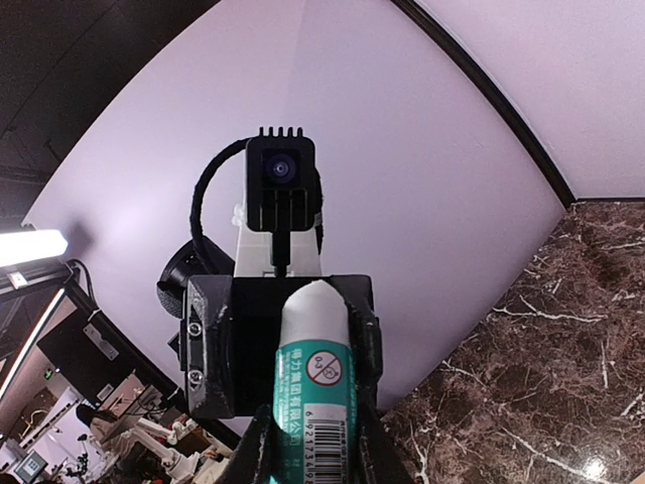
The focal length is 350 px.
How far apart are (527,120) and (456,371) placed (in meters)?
0.600

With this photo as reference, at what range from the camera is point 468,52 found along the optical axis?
2.212 feet

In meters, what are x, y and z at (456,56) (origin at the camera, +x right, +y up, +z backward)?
(0.334, 0.433, -0.681)

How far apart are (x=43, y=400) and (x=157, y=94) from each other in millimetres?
4732

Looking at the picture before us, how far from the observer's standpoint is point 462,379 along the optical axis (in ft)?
1.952

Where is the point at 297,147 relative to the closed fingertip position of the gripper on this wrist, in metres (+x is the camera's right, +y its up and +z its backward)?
(-0.008, 0.102, -0.083)

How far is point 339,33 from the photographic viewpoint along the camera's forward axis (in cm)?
67.0

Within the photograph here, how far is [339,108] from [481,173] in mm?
353

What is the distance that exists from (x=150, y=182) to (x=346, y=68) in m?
0.479

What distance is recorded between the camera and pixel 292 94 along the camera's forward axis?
0.671 m

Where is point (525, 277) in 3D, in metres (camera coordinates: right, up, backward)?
(0.470, -0.078, -0.664)

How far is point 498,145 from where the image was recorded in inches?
28.23

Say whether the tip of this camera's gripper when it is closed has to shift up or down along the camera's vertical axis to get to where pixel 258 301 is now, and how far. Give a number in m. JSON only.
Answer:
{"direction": "up", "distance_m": 0.023}

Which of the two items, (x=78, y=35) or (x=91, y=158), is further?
(x=78, y=35)

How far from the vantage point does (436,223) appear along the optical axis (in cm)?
71.2

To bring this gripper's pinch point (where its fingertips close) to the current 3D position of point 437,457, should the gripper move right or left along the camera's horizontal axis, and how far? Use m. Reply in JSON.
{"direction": "right", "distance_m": 0.211}

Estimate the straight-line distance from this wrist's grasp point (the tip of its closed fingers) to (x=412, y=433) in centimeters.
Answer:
61.1

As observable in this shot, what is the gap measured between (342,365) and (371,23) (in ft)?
2.634

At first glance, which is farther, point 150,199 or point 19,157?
point 19,157

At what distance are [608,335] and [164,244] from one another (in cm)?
82.3

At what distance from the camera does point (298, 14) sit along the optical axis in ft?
2.161

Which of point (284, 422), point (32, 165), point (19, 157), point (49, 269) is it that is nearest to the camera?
point (284, 422)

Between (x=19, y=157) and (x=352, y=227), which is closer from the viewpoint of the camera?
(x=352, y=227)

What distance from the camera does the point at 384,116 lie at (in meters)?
0.690

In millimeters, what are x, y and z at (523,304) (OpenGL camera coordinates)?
(431, -126, -611)

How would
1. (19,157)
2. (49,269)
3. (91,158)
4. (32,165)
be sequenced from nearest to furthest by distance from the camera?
(49,269) → (91,158) → (19,157) → (32,165)

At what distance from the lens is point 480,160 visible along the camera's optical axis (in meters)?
0.714
